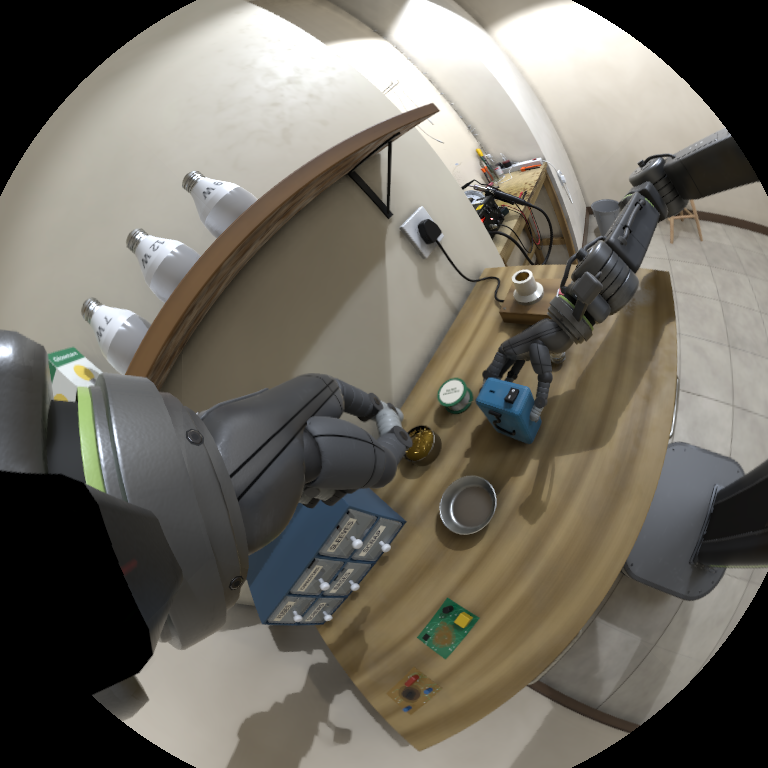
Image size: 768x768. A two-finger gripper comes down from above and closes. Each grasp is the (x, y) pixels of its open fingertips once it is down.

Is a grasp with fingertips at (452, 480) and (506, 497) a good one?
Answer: Yes

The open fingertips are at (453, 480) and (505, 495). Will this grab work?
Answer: Yes

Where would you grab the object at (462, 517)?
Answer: [[453, 534], [500, 487]]

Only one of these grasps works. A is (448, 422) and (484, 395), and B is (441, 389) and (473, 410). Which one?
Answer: B

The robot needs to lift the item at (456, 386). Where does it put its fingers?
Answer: [[441, 413], [473, 384]]

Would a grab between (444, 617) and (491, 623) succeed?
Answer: No

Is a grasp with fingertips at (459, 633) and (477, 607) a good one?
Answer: Yes

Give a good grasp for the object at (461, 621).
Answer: [[455, 637], [475, 600]]

